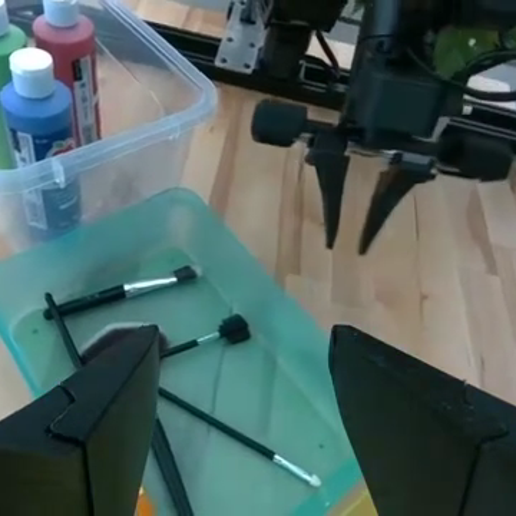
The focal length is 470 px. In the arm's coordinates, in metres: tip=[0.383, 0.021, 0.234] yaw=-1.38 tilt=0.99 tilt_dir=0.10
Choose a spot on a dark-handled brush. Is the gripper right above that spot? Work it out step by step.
Dark-handled brush: pixel (125, 291)
Spot straight below the gripper: (170, 514)
Offset right in the image ≈ -0.046 m
Offset up in the image ≈ 0.168 m
Image right, in the arm's axes = (cos(yaw), sin(yaw)) = (cos(-1.38), sin(-1.38)) = (0.190, -0.982)
Image up, in the arm's axes = (-sin(yaw), cos(yaw)) = (0.982, 0.190)
Move = offset right × image right + offset up × image up = -0.046 × (0.190, -0.982) + 0.168 × (0.982, 0.190) = (0.156, 0.077) m
New position = tip + move = (0.383, 0.021) + (0.156, 0.077) = (0.539, 0.098) m
Length of the move = √(0.156² + 0.077²) = 0.174 m
Lined up (within 0.02 m)? 0.174 ≥ 0.02, so no
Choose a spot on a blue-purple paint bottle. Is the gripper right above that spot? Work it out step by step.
Blue-purple paint bottle: pixel (36, 99)
Spot straight below the gripper: (170, 514)
Offset right in the image ≈ -0.114 m
Offset up in the image ≈ 0.233 m
Image right, in the arm's axes = (cos(yaw), sin(yaw)) = (cos(-1.38), sin(-1.38)) = (0.190, -0.982)
Image up, in the arm's axes = (-sin(yaw), cos(yaw)) = (0.982, 0.190)
Move = offset right × image right + offset up × image up = -0.114 × (0.190, -0.982) + 0.233 × (0.982, 0.190) = (0.207, 0.156) m
New position = tip + move = (0.383, 0.021) + (0.207, 0.156) = (0.590, 0.177) m
Length of the move = √(0.207² + 0.156²) = 0.259 m
Lined up (within 0.02 m)? 0.259 ≥ 0.02, so no
